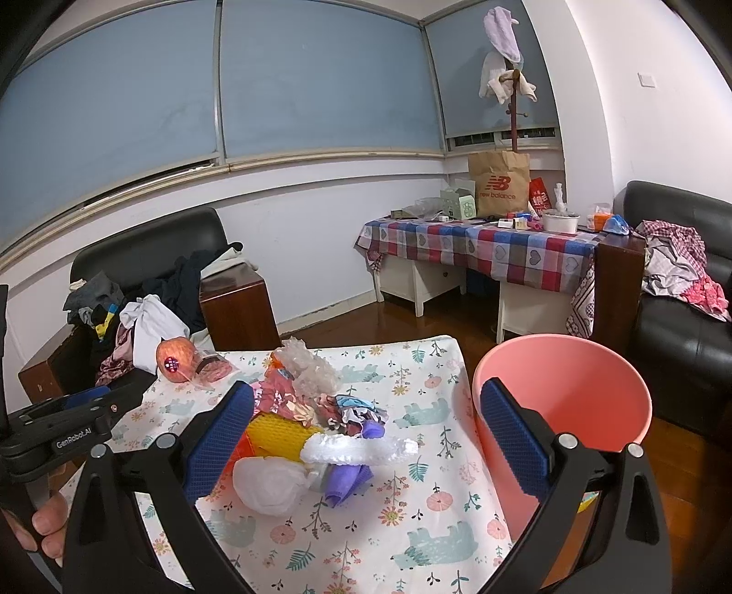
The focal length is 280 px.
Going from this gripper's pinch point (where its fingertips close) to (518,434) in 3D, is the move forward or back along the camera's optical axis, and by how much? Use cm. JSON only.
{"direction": "back", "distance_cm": 5.5}

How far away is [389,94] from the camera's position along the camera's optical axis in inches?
60.11

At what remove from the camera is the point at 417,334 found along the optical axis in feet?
4.69

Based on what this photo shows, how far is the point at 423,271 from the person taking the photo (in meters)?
1.53

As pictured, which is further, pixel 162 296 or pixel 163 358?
pixel 162 296

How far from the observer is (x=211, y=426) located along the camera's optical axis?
7.5 cm

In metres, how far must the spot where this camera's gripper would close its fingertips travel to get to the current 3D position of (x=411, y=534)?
0.16

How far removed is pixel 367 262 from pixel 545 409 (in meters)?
1.52

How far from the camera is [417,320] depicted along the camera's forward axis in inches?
61.36

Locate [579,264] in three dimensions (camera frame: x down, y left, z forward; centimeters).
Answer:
(-12.6, -72.4, 75.5)

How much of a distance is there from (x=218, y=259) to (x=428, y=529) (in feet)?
3.41

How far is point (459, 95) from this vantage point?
157.3 centimetres

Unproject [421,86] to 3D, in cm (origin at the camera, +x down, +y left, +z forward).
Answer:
(-161.7, -40.4, 163.5)

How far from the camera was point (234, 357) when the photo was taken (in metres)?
0.44

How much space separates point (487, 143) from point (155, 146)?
2.02m

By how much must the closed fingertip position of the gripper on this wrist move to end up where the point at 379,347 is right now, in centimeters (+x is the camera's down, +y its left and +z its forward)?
(3.3, -1.6, 28.7)

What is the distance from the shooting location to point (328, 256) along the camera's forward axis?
1.63m

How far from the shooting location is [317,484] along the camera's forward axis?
226 millimetres

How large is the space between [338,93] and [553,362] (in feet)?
5.68

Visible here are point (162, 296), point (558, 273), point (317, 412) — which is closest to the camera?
point (317, 412)

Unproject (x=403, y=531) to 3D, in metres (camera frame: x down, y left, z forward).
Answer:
(0.185, -0.029, 0.169)

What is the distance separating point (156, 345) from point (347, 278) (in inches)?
48.52

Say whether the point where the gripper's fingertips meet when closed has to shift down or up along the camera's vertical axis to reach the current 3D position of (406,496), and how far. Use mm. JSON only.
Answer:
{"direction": "down", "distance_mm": 135}

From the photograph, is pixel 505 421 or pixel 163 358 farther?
pixel 163 358

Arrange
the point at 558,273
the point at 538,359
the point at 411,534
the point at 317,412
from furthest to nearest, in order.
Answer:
1. the point at 558,273
2. the point at 538,359
3. the point at 317,412
4. the point at 411,534

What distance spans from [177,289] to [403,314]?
1228mm

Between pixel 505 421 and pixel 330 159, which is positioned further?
pixel 330 159
